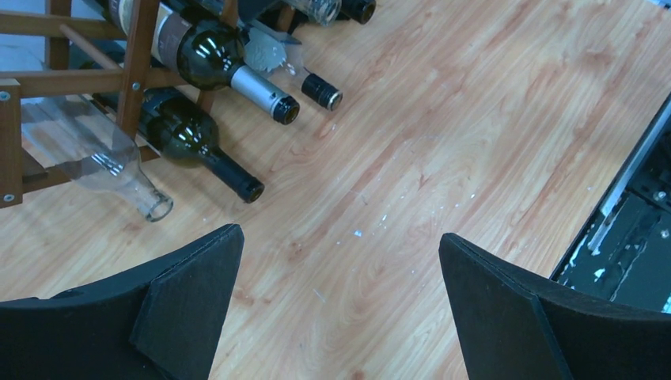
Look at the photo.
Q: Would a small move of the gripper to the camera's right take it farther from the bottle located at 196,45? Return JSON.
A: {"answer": "yes"}
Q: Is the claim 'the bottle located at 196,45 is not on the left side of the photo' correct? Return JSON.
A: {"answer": "no"}
